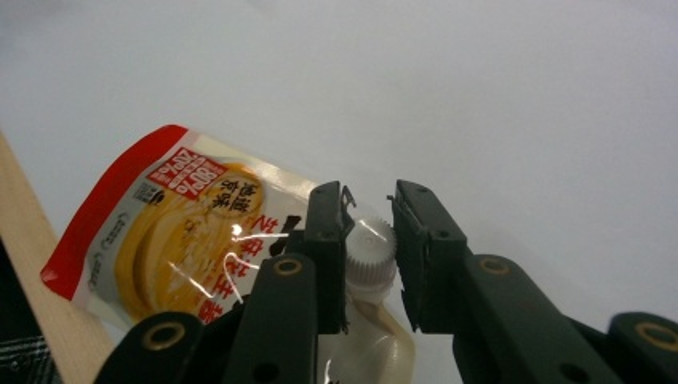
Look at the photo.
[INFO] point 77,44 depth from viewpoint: 0.230 metres
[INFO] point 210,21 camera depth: 0.227 metres
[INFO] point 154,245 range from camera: 0.140 metres
